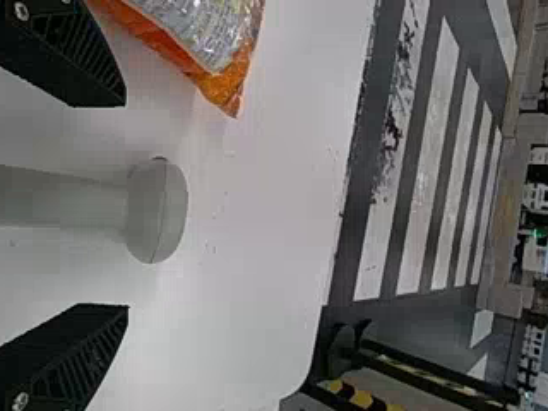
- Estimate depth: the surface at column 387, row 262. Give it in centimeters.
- ~268.4 cm
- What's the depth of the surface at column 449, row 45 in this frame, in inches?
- ~124.0 in
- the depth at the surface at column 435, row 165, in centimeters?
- ~324.6 cm
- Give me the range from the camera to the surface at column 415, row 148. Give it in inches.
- ~111.4 in
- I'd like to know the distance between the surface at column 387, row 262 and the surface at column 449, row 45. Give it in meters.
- ~1.942 m
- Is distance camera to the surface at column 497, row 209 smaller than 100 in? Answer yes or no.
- no
